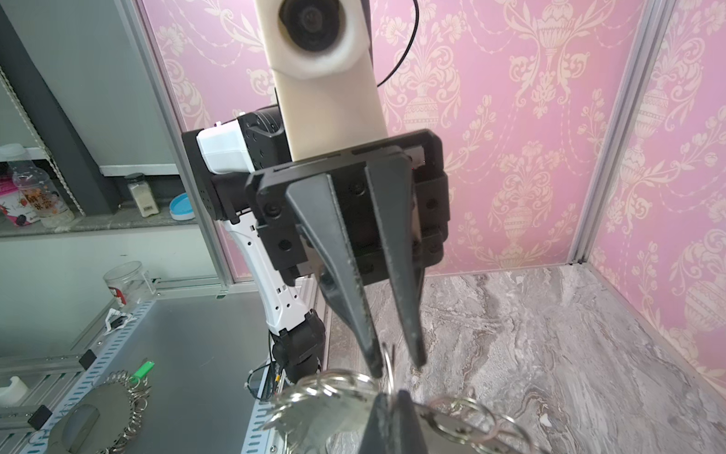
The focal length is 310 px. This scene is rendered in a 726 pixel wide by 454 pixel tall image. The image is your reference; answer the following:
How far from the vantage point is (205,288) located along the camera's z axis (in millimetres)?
891

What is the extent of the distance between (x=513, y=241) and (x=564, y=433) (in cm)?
48.8

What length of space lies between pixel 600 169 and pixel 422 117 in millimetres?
492

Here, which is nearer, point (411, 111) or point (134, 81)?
point (411, 111)

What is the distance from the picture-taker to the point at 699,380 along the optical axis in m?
0.528

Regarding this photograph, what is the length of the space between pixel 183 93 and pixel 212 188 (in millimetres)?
360

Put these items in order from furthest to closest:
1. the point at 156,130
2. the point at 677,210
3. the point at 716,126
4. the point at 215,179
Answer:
the point at 156,130
the point at 677,210
the point at 716,126
the point at 215,179

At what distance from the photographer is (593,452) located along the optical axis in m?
0.459

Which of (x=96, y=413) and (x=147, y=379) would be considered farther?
(x=147, y=379)

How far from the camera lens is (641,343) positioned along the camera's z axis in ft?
1.982

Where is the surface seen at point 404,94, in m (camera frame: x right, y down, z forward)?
(0.097, -0.276, 0.690)

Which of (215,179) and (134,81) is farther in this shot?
(134,81)

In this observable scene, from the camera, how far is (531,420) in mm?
512

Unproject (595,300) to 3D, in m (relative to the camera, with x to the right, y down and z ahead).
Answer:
(0.580, 0.170, 0.715)

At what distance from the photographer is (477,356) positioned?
2.054 feet

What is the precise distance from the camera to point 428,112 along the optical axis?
706mm

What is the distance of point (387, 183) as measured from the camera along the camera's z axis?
0.443 feet

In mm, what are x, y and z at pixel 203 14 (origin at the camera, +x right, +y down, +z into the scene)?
(-299, -379, 630)

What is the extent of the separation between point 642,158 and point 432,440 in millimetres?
882

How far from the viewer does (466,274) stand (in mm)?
838

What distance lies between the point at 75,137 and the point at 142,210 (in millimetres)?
214

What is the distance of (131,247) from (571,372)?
1129mm

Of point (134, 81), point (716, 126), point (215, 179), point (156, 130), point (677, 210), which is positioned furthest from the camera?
point (156, 130)
